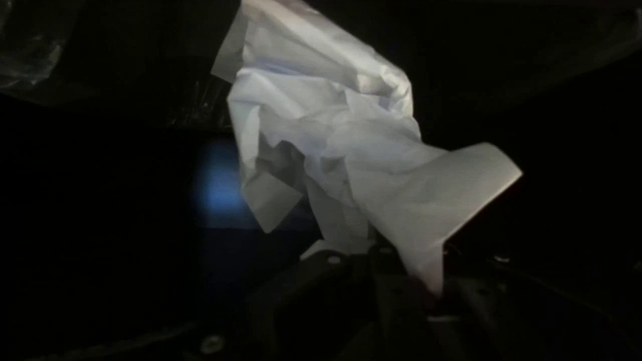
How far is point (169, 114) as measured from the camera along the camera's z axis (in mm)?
456

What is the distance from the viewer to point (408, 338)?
78 millimetres

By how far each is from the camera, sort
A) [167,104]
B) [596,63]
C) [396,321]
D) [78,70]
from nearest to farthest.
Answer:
[396,321] → [596,63] → [78,70] → [167,104]

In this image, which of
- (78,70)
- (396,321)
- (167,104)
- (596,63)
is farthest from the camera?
(167,104)

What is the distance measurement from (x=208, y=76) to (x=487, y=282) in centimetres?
44.2

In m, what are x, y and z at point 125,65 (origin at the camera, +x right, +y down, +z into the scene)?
(-0.186, -0.111, 0.347)

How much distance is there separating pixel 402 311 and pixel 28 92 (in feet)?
1.000

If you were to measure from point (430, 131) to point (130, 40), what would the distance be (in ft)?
1.088

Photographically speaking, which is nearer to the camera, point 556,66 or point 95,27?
point 556,66

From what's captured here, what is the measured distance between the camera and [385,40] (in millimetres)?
433

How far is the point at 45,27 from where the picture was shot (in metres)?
0.238

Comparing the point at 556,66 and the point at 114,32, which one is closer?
the point at 556,66

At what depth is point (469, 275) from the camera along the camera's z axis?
10.4 cm

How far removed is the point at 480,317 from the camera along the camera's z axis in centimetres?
8.6

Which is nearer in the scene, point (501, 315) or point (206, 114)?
point (501, 315)

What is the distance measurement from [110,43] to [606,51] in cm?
35.7

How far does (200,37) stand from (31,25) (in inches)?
9.37

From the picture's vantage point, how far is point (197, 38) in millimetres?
450

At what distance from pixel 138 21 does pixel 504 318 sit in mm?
399

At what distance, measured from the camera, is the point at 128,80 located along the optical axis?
0.360 meters

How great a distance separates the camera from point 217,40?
18.07 inches

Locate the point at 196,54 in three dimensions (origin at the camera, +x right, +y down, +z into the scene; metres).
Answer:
(-0.156, -0.160, 0.458)

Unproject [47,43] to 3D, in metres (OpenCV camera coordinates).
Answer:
(-0.183, -0.093, 0.245)
